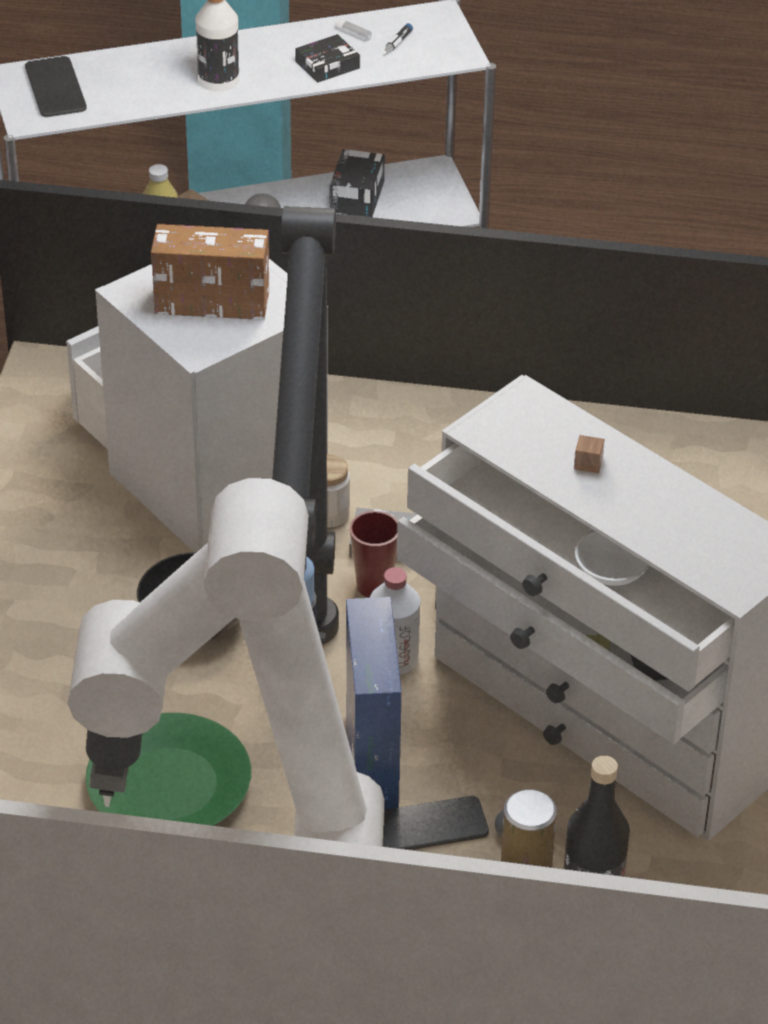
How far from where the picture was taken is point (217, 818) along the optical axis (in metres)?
3.560

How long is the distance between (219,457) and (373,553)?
10.03 inches

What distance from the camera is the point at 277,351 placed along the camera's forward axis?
3797 mm

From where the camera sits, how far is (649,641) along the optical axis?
3314mm

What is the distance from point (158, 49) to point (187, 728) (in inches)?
53.74

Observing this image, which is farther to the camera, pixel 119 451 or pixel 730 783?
pixel 119 451

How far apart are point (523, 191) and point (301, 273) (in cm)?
260.3

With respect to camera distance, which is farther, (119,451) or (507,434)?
(119,451)

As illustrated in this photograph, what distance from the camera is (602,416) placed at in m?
4.180

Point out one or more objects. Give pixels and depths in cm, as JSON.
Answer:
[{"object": "box", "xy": [210, 272], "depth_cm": 374.5}, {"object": "bowl", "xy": [607, 560], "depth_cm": 346.6}]

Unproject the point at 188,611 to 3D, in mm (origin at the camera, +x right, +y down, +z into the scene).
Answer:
(-219, 112, 3093)

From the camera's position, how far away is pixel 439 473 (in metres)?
3.540

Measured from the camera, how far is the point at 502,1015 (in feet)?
10.907

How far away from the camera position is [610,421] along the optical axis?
4171 millimetres

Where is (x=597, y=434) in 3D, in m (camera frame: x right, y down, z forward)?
(0.273, -0.099, 3.531)

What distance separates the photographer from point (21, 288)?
422.1 cm

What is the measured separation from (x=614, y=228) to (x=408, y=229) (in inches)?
71.98
